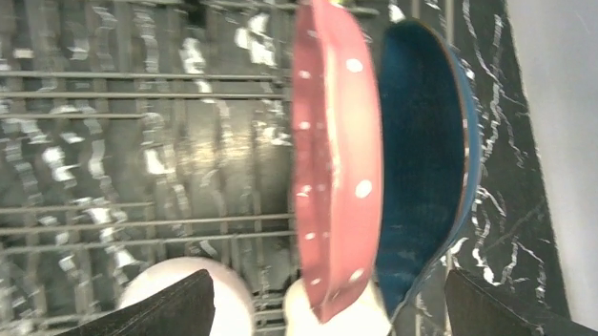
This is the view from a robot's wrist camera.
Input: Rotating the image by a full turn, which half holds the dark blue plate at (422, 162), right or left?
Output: Right
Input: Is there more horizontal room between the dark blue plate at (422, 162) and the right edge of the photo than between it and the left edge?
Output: No
